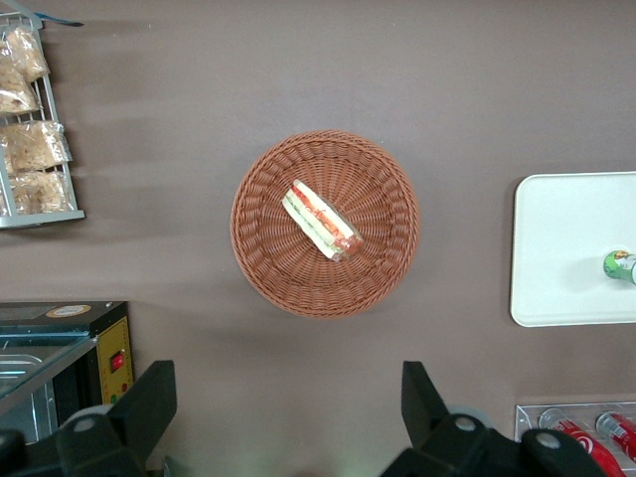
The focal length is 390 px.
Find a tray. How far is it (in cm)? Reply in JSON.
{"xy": [566, 249], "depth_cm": 64.9}
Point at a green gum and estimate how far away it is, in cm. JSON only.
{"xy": [617, 266], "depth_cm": 61.9}
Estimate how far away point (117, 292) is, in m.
0.648
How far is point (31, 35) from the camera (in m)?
0.543
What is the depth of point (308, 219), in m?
0.565
